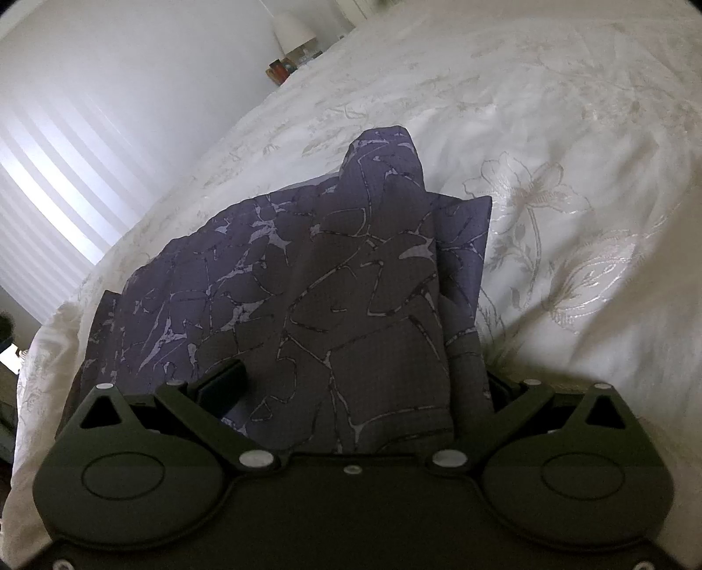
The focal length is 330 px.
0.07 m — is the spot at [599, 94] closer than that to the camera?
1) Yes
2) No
2
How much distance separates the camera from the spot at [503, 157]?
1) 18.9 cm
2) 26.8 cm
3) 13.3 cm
1
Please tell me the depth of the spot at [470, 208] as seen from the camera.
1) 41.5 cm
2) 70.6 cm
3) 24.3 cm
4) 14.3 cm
4
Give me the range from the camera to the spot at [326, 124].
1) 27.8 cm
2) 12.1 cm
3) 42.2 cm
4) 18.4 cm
3
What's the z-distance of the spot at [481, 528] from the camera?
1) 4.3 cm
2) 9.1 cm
1
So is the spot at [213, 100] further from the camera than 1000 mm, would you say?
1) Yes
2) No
1
